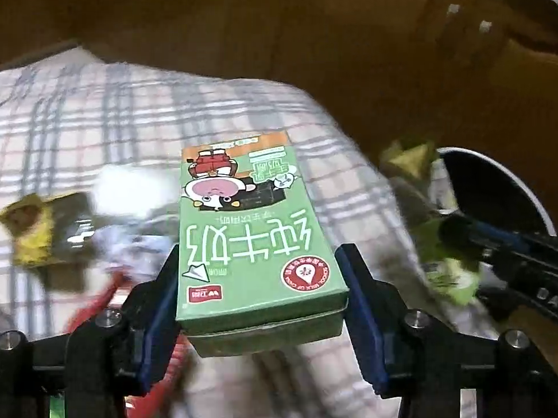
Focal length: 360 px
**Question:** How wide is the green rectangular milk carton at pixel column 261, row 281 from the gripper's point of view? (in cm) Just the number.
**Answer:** 4.2

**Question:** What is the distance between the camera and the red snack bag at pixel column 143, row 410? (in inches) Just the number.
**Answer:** 5.2

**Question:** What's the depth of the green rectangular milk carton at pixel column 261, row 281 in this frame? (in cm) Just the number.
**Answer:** 9.1

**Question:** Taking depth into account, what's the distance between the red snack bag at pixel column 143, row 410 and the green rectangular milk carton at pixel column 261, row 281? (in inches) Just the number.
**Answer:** 4.4

